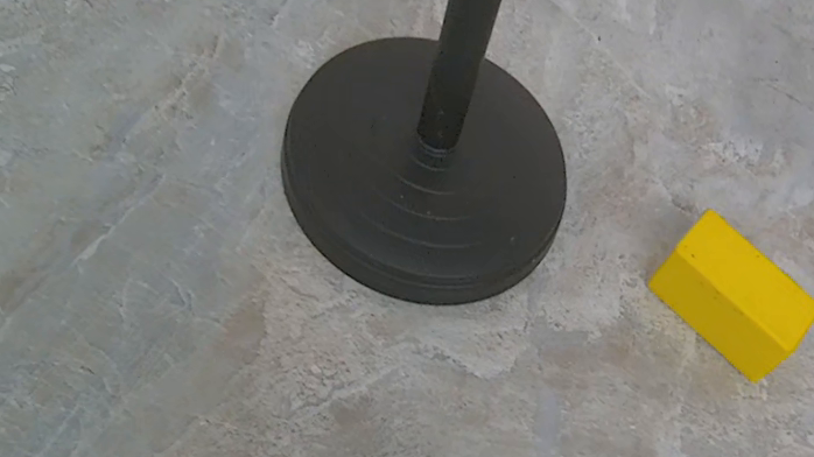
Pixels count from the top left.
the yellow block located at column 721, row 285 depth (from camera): 290 mm
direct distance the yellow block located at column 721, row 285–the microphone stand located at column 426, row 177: 115 mm
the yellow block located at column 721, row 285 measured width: 36 mm
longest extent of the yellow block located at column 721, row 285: 55 mm
